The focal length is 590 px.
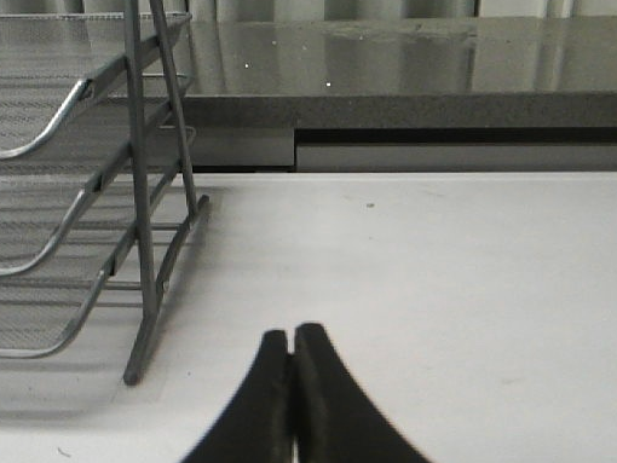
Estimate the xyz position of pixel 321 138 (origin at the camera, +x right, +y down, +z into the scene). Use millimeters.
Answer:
(15, -108, 685)

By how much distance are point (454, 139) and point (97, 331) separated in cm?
44.3

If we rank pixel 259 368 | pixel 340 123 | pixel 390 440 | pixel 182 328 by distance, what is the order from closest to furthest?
pixel 390 440 → pixel 259 368 → pixel 182 328 → pixel 340 123

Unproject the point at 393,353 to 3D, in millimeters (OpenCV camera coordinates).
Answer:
(58, 83, 414)

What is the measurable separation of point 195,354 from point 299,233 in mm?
190

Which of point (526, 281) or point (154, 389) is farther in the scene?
point (526, 281)

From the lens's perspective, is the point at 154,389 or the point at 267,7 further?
the point at 267,7

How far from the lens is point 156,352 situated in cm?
41.4

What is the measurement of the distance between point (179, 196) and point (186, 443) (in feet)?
1.085

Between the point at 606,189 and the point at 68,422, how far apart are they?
0.573m

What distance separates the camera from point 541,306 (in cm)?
46.4

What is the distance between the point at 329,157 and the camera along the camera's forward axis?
2.278ft

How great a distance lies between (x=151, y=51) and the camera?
1.440ft

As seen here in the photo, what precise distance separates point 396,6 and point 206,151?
0.683m

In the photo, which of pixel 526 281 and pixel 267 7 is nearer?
pixel 526 281

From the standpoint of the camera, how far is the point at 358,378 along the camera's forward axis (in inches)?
15.42

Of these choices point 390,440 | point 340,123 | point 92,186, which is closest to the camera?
point 390,440

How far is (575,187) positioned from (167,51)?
1.491ft

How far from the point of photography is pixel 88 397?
0.377 m

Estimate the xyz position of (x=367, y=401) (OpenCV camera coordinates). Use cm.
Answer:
(0.8, 2.4, 8.4)

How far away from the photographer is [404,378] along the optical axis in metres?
0.392

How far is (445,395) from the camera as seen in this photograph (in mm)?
378

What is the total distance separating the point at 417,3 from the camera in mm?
1208
